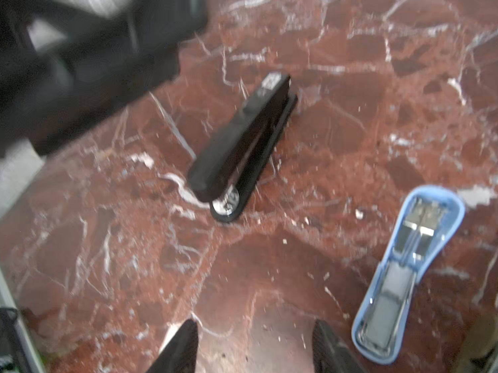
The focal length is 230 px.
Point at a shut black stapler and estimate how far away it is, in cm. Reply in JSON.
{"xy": [244, 145], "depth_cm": 19.8}
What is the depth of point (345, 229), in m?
0.186
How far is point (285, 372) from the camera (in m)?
0.166
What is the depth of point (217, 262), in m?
0.215
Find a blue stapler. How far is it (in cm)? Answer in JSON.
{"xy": [408, 270], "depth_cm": 14.9}
